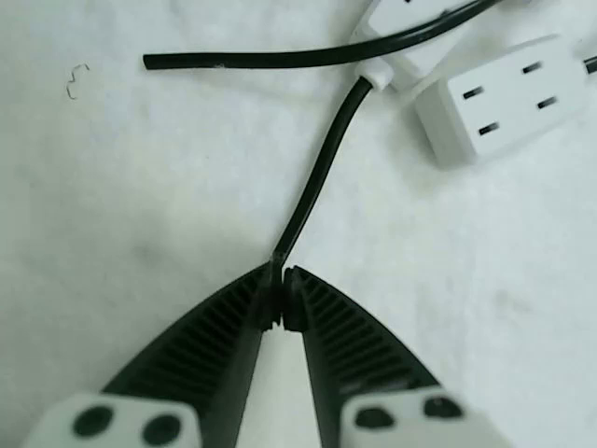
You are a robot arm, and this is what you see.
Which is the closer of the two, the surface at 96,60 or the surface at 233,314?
The surface at 233,314
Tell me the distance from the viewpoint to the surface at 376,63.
Approximately 13.4cm
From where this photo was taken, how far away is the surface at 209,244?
Approximately 13.8cm
